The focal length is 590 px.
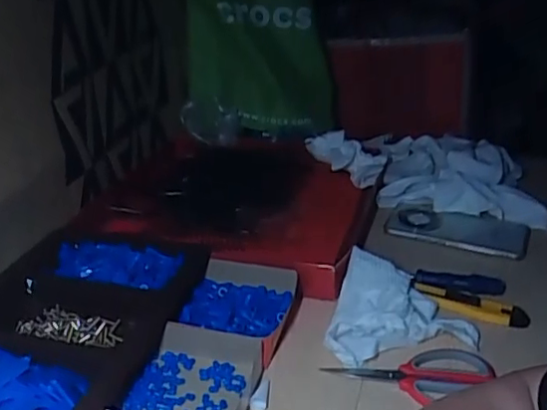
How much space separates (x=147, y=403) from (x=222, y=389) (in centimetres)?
6.6

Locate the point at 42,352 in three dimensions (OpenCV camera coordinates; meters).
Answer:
(-0.205, 0.131, 0.514)

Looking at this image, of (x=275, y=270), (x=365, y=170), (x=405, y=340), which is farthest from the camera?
(x=365, y=170)

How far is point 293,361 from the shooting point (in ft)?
1.798

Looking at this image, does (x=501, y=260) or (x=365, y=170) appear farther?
(x=365, y=170)

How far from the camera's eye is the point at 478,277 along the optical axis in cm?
66.5

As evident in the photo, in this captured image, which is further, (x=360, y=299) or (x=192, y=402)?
(x=360, y=299)

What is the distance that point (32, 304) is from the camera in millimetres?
602

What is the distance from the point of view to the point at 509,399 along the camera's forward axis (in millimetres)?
395

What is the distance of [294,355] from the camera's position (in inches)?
21.79

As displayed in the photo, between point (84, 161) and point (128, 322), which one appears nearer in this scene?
point (128, 322)

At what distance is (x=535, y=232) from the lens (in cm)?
78.3

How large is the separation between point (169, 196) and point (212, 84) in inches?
8.08

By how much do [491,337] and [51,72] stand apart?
543 mm

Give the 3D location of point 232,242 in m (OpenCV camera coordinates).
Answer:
(-0.052, 0.047, 0.741)

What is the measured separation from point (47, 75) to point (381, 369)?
1.527 feet

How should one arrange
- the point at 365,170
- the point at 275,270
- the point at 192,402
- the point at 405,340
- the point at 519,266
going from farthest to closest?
the point at 365,170, the point at 519,266, the point at 275,270, the point at 405,340, the point at 192,402

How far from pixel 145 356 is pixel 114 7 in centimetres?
42.9

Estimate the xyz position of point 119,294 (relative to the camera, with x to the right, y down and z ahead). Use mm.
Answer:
(-158, 91, 596)

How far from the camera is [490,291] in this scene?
25.66 inches

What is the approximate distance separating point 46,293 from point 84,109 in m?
0.235

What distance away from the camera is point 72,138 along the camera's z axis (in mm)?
692

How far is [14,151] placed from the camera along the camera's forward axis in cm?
60.1
